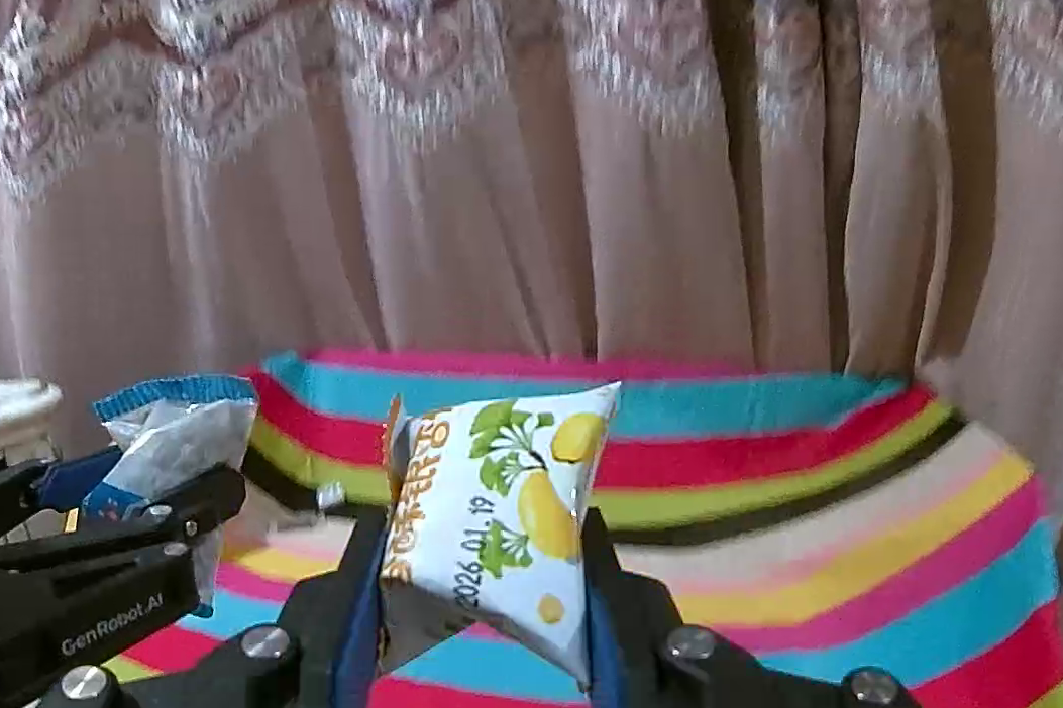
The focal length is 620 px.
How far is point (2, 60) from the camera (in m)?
0.658
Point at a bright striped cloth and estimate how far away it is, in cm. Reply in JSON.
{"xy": [838, 524], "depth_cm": 50.7}
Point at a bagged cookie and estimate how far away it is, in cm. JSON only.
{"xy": [491, 484], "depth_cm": 11.0}
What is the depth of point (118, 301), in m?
0.730
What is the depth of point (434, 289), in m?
0.743
